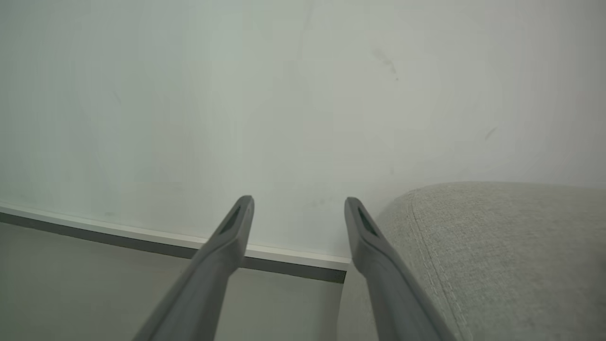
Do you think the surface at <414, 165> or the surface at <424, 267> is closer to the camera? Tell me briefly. Looks like the surface at <424, 267>.
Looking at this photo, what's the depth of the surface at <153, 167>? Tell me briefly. Estimated at 43.0 cm.
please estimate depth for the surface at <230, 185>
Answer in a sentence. The surface at <230, 185> sits about 42.2 cm away.
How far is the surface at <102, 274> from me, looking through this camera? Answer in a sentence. The surface at <102, 274> sits about 48.1 cm away.
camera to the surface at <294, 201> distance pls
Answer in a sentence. I'd say 41.9 cm.
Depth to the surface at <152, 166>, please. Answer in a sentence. I'd say 42.8 cm.
